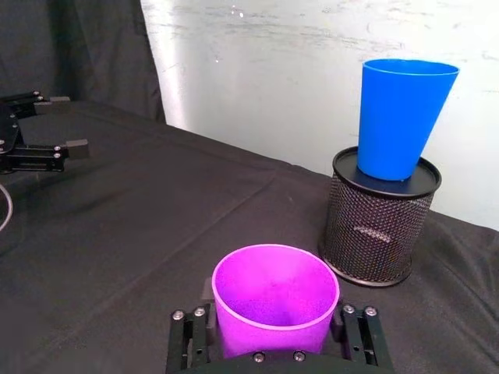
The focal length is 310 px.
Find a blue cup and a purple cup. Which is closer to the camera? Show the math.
Blue cup: pixel (404, 91), depth: about 19.7 cm
Purple cup: pixel (276, 292), depth: about 16.3 cm
Compare the depths: 16.3 < 19.7
Answer: purple cup
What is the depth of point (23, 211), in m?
0.37
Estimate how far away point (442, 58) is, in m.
0.54
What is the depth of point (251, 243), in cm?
32.1
